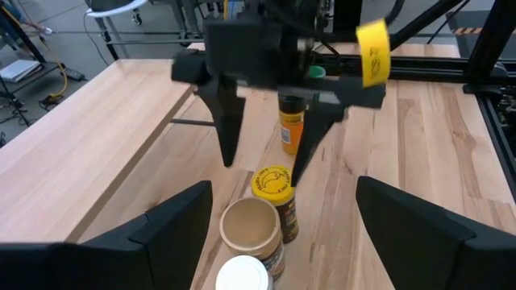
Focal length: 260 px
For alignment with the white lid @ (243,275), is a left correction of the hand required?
yep
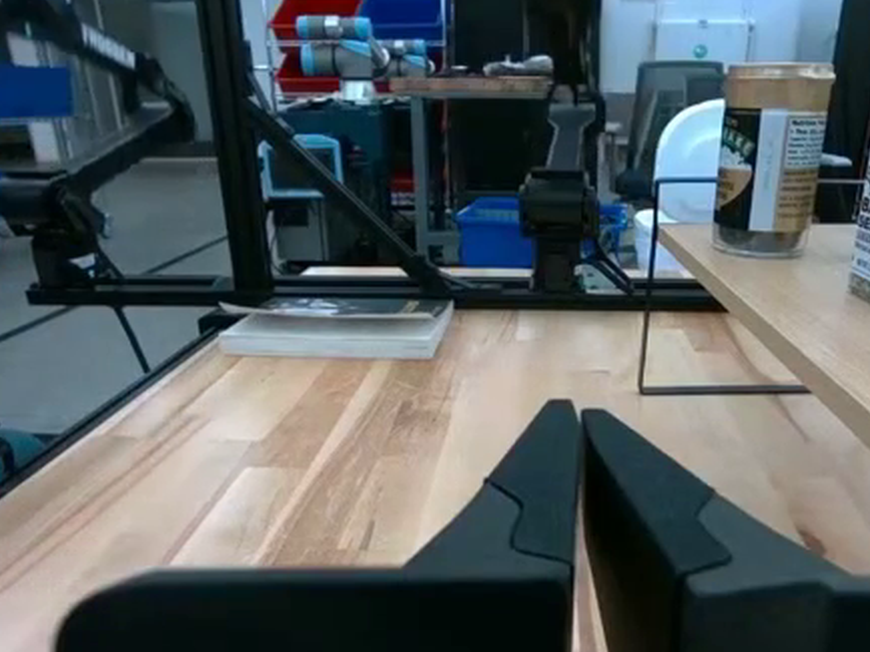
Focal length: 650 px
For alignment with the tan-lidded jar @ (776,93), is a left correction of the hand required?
nope
